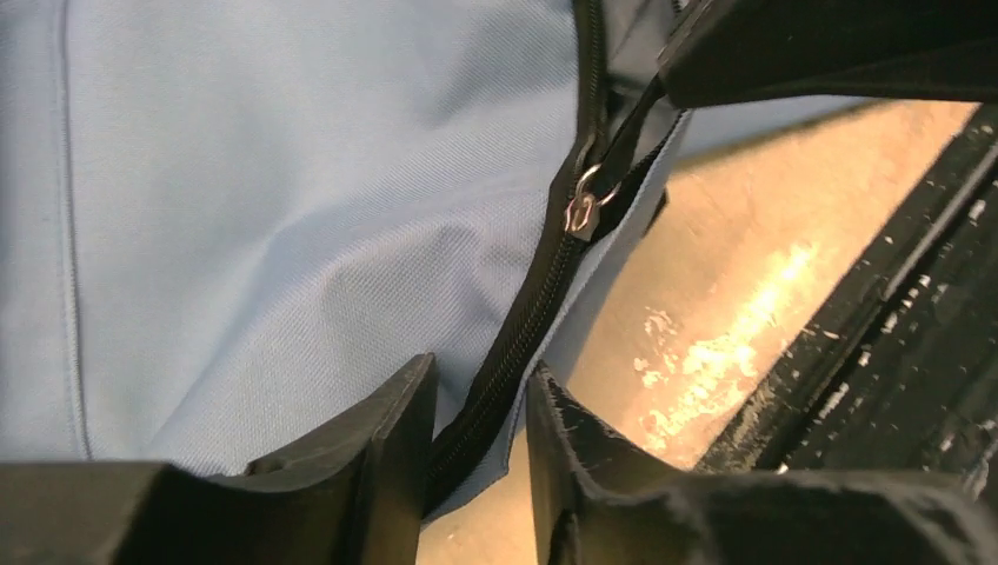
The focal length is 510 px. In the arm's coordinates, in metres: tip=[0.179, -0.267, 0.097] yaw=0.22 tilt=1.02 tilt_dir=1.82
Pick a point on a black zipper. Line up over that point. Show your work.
Black zipper: at (463, 444)
Where the gripper would land: (480, 368)
Offset right in the image ≈ -0.005 m
Offset up in the image ≈ -0.020 m
Image right, in the arm's axes = (cos(yaw), sin(yaw)) = (cos(0.22), sin(0.22)) = (0.976, 0.218)
Image up, in the arm's axes = (-sin(yaw), cos(yaw)) = (-0.218, 0.976)
Move = offset right * image right + offset up * image up = -0.005 * (0.976, 0.218) + (-0.020) * (-0.218, 0.976) = (-0.001, -0.021) m
Goal = tip + move = (0.179, -0.267) + (-0.001, -0.021) = (0.178, -0.288) m
Length of the move = sqrt((-0.001)^2 + (-0.021)^2) = 0.021 m
Lined up already (within 0.02 m)? 0.021 >= 0.02, so no
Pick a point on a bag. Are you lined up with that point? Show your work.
Bag: at (295, 167)
Where the gripper would land: (480, 368)
Offset right in the image ≈ -0.067 m
Offset up in the image ≈ 0.068 m
Image right, in the arm's axes = (cos(yaw), sin(yaw)) = (cos(0.22), sin(0.22)) = (0.976, 0.218)
Image up, in the arm's axes = (-sin(yaw), cos(yaw)) = (-0.218, 0.976)
Move = offset right * image right + offset up * image up = -0.067 * (0.976, 0.218) + 0.068 * (-0.218, 0.976) = (-0.080, 0.052) m
Goal = tip + move = (0.179, -0.267) + (-0.080, 0.052) = (0.099, -0.215) m
Length of the move = sqrt((-0.080)^2 + 0.052^2) = 0.095 m
Lined up (within 0.02 m)? 0.095 >= 0.02, so no
